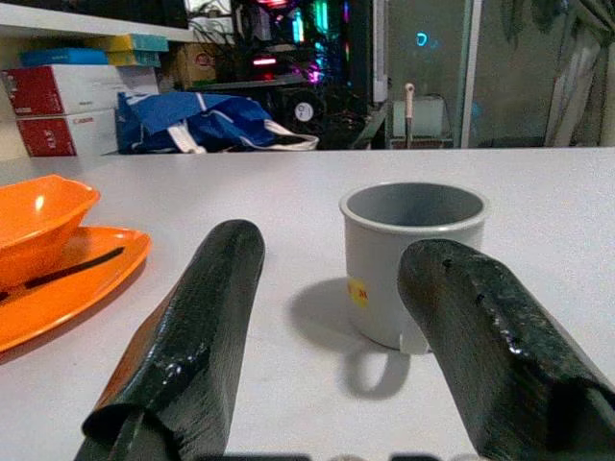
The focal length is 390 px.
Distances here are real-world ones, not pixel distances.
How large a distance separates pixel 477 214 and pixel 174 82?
127.9 cm

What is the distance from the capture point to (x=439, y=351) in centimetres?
8.8

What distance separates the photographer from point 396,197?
267 mm

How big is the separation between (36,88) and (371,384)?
3.397 ft

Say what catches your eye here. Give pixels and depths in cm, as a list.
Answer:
- mug [380, 264]: 20.8 cm

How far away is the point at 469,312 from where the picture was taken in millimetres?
70

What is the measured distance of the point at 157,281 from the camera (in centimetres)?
31.6

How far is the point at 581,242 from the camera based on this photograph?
330mm

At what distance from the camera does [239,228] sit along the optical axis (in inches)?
3.83

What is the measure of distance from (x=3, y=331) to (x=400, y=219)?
29.1 centimetres

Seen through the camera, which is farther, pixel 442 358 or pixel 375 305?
pixel 375 305

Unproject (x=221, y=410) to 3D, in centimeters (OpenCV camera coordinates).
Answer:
(-1.5, 3.2, 6.6)

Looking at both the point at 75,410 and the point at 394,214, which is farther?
the point at 394,214

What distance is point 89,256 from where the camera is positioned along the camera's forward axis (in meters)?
0.368

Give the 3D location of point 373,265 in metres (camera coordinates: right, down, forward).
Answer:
(0.035, 0.021, 0.212)

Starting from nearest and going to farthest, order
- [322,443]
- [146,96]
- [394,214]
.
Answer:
1. [322,443]
2. [394,214]
3. [146,96]

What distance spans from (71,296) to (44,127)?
0.811 meters

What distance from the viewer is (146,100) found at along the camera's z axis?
0.943 meters
